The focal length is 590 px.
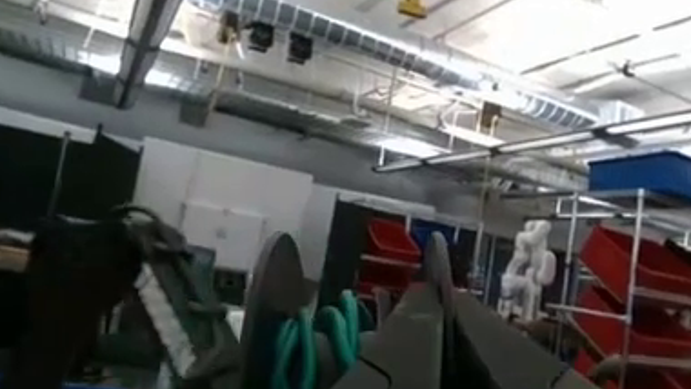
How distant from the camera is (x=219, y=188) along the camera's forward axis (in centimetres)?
483.1

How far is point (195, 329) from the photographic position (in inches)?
15.68

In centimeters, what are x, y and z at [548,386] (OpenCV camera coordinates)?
(2.4, 2.2, 6.6)

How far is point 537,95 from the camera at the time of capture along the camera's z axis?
15.578 feet

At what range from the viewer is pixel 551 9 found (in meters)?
3.891

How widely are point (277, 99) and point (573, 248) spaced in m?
3.020

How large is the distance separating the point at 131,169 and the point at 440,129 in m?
2.710

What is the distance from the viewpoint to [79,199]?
13.362ft

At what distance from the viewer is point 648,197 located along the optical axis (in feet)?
9.322

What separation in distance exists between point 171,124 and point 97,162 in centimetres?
112.2

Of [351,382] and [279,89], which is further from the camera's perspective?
[279,89]

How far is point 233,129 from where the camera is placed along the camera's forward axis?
535.9cm

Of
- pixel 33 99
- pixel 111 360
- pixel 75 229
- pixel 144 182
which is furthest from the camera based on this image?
pixel 33 99

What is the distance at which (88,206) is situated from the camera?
409.9cm

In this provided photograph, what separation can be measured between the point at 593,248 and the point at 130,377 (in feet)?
8.154

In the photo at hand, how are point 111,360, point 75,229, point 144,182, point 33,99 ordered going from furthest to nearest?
point 33,99 > point 144,182 > point 111,360 > point 75,229

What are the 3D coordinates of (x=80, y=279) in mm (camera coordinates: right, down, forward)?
(-210, 68, 481)

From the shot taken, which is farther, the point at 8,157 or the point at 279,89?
the point at 279,89

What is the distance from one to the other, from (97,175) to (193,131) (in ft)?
3.947

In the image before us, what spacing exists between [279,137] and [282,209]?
2.631ft

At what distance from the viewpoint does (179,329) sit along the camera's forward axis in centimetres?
39.7

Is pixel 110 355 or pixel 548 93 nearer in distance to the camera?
pixel 110 355

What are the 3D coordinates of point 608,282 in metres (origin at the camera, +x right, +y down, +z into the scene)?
(1.331, 0.446, 2.864)
